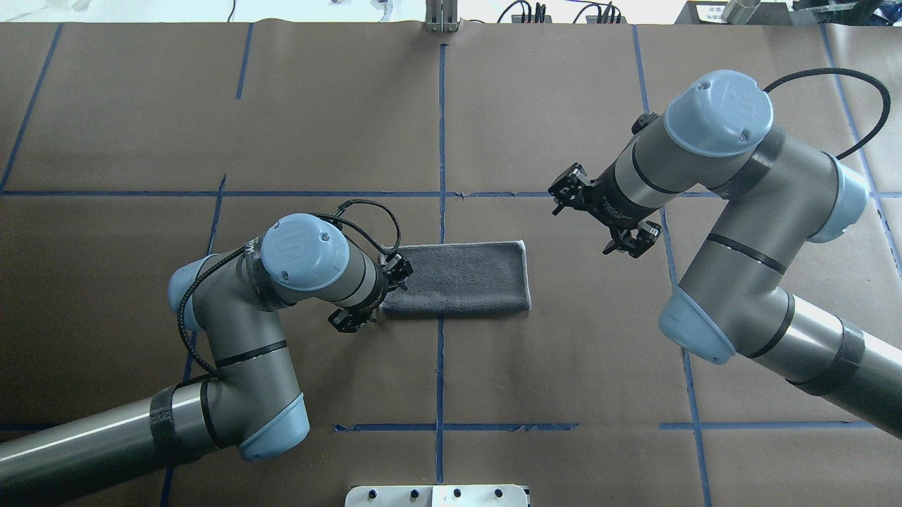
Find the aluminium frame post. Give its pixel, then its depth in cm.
(441, 16), 99.2 cm
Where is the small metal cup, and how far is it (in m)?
(736, 12), 1.077 m
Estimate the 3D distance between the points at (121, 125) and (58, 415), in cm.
52.6
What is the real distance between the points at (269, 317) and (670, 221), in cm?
69.6
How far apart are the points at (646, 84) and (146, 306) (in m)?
1.008
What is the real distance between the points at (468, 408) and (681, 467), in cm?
32.8
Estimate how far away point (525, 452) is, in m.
0.743
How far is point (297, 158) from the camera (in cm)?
92.5
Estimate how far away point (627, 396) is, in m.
0.776
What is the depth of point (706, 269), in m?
0.467
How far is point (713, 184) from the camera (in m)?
0.461
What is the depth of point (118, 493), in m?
0.714
